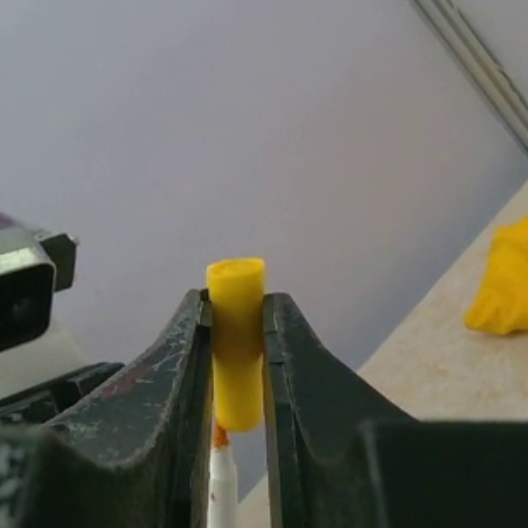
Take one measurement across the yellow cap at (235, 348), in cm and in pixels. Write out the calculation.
Physical size ~ 3.8 cm
Opposite edges: (235, 260), (235, 431)
Size in the image = 431 - 260 = 171 px
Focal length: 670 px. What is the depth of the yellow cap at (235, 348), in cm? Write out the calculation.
Depth = focal length * physical size / size in the image = 670 * 3.8 / 171 = 14.9 cm
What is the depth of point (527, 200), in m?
0.869
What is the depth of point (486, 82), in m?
0.953
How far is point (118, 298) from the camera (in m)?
0.803
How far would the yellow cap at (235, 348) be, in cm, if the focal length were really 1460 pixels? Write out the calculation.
Depth = focal length * physical size / size in the image = 1460 * 3.8 / 171 = 32.4 cm
